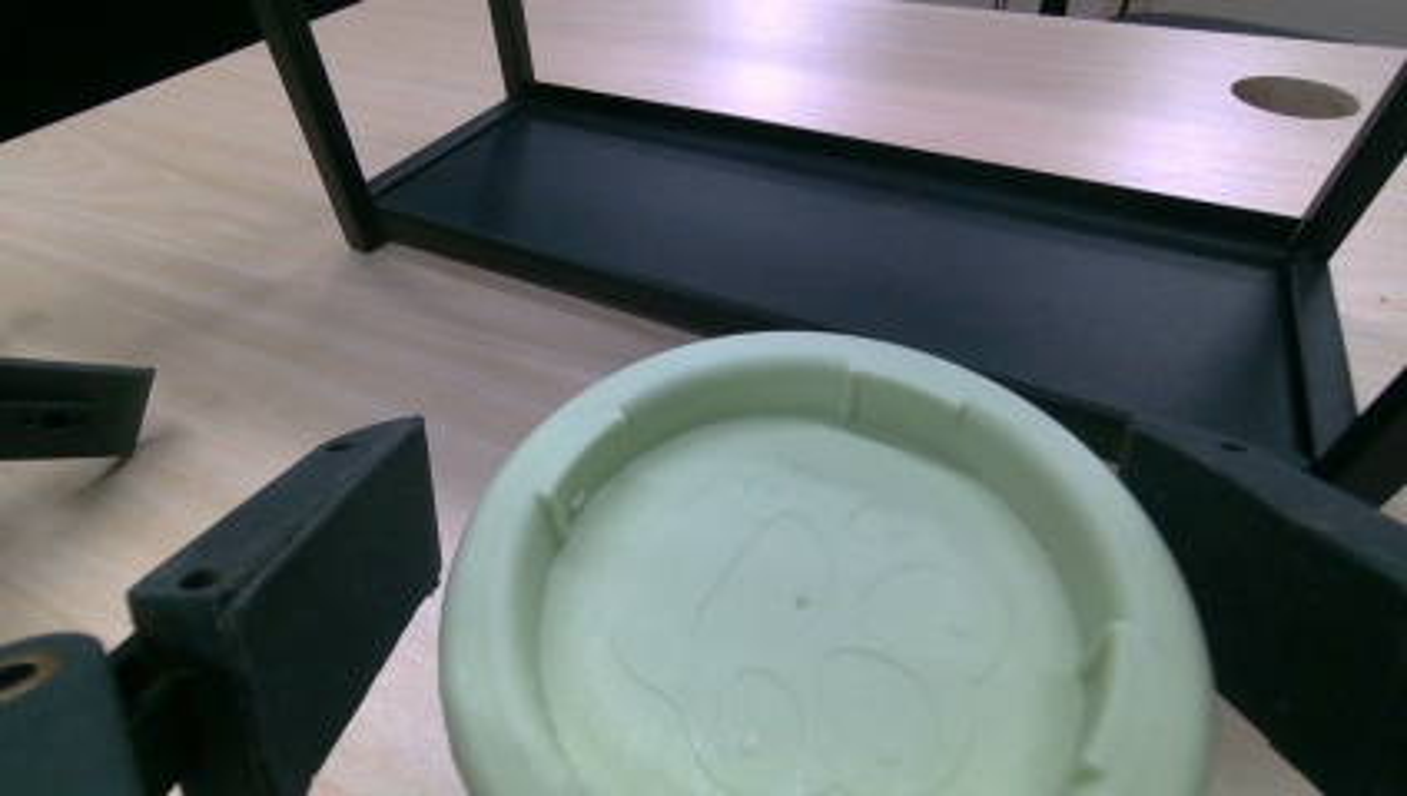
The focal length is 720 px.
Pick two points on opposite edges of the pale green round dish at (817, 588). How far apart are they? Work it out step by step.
Real span ≈ 6.4 cm
Opposite edges: (456, 563), (1173, 563)
Span in pixels = 1173 − 456 = 717 px
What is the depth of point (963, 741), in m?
0.07
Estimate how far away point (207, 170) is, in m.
0.32
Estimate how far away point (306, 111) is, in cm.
22.3
